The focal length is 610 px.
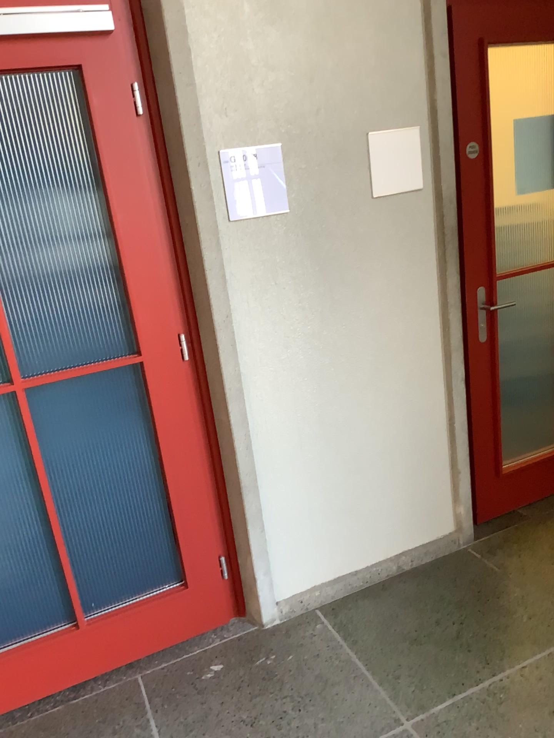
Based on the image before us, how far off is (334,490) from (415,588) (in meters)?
0.51

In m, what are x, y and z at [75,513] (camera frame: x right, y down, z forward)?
(-0.66, 0.50, 2.03)

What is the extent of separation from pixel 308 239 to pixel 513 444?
56.4 inches

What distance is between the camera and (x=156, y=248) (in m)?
1.98

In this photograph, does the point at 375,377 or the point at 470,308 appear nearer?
the point at 375,377

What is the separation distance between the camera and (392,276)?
2.27 m

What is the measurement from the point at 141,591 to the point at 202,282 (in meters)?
1.13

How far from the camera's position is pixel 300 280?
6.96 ft

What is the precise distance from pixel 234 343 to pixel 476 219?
3.68 feet

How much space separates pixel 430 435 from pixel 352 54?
1442mm

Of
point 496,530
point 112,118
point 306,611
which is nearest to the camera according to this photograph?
point 112,118

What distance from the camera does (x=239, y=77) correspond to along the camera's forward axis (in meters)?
1.90

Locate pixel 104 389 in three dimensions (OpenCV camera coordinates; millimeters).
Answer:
(-559, 92, 1996)

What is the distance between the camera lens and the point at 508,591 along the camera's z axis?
7.58ft

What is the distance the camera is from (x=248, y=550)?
2.26m

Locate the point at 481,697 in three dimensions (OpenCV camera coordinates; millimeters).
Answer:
(631, 1032, 1878)

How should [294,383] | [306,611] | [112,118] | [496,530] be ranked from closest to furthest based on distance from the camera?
1. [112,118]
2. [294,383]
3. [306,611]
4. [496,530]

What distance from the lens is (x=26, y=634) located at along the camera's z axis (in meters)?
2.05

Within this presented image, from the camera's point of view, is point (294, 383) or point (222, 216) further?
point (294, 383)

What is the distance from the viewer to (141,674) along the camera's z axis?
2150 mm

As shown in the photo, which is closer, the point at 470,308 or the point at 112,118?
the point at 112,118

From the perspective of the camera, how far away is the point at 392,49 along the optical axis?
2.08 m

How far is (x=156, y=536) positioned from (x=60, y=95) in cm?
146
